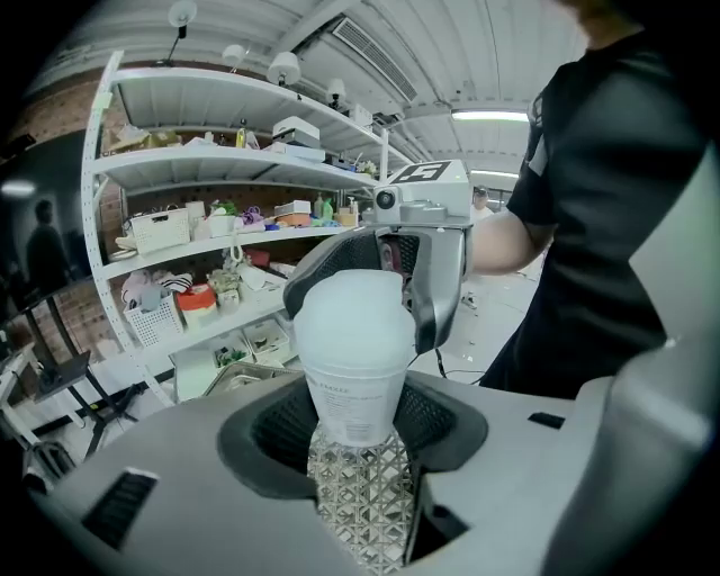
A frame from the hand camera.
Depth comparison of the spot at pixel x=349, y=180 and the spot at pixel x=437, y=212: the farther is the spot at pixel x=349, y=180.
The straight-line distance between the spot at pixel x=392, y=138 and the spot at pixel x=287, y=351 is 10.8 ft.
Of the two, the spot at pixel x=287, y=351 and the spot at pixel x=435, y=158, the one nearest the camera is the spot at pixel x=287, y=351.
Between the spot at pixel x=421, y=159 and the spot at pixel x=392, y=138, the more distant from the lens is the spot at pixel x=421, y=159.
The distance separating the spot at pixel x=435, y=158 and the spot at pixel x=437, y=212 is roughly 15.8 ft.
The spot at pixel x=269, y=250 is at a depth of 4.7 ft.
